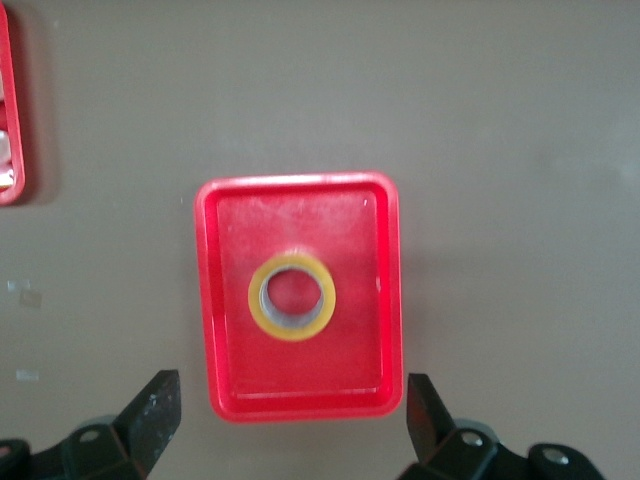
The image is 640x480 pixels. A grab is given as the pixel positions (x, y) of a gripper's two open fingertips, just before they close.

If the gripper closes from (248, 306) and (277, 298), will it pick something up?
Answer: Yes

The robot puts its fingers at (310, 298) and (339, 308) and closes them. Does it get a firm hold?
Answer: Yes

